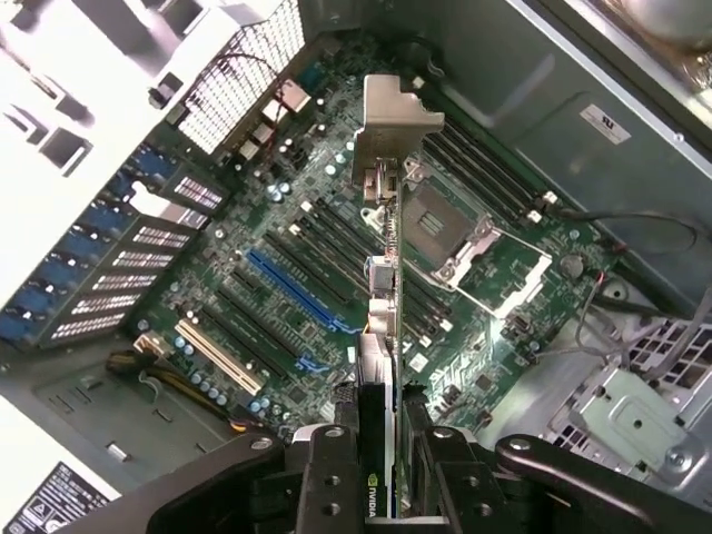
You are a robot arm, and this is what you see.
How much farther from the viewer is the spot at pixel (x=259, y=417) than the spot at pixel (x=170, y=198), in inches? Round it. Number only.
3
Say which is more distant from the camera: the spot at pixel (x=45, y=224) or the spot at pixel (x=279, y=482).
spot at pixel (x=45, y=224)
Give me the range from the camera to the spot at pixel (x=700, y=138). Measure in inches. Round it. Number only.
9
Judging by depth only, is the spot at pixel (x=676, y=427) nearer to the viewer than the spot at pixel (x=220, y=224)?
yes
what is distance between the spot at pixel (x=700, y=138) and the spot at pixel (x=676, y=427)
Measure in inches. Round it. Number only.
8
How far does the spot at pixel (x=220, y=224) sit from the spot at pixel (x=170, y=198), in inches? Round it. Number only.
4
